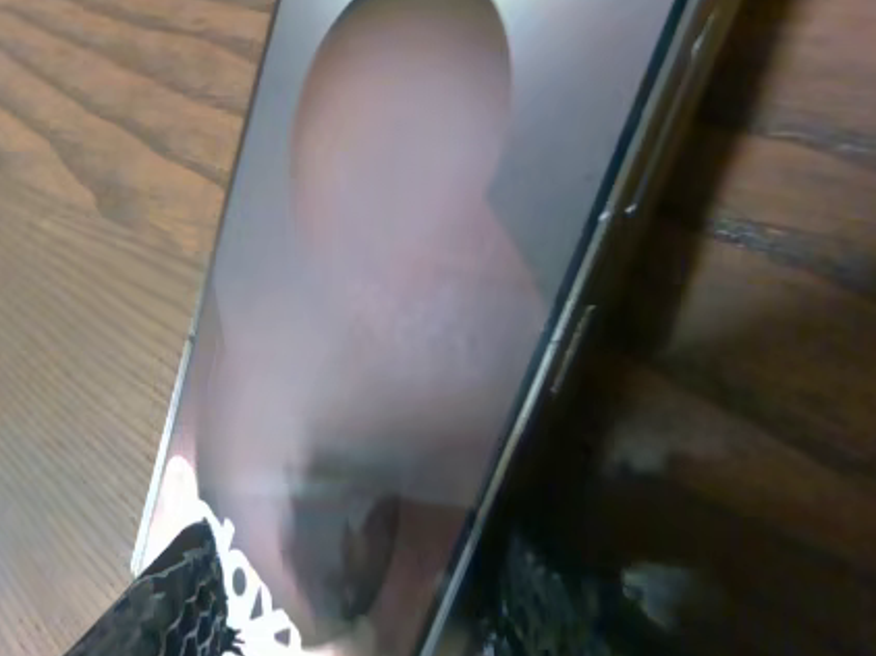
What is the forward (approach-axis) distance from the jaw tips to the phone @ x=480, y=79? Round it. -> 2 cm.
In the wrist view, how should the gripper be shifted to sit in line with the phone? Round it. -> 2 cm to the right; 6 cm up.
